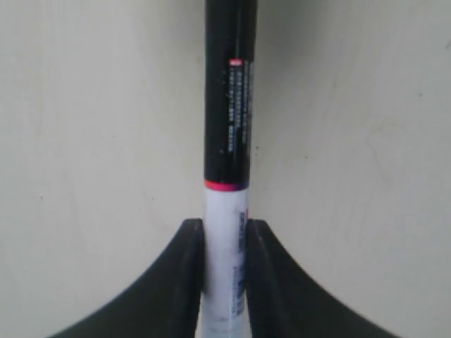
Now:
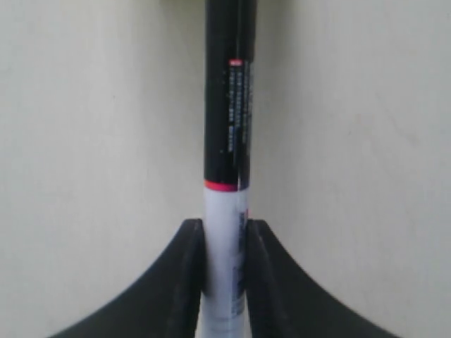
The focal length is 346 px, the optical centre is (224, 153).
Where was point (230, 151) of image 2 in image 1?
moved
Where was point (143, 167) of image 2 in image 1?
out of view
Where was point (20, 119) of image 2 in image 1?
out of view
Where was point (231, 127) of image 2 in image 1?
moved
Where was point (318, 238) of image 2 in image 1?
out of view
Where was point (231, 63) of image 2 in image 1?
moved
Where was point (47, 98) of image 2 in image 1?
out of view
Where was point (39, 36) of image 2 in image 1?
out of view
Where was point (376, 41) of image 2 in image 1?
out of view
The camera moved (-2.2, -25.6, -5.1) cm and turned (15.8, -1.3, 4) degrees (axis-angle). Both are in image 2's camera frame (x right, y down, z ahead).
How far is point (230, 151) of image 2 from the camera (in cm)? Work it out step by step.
Same point in image 1: it moved, so can't triangulate
Depth by eye ≈ 9.4 cm
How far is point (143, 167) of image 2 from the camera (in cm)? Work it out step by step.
Same point in image 1: out of view, so can't triangulate
Depth by eye ≈ 16.3 cm
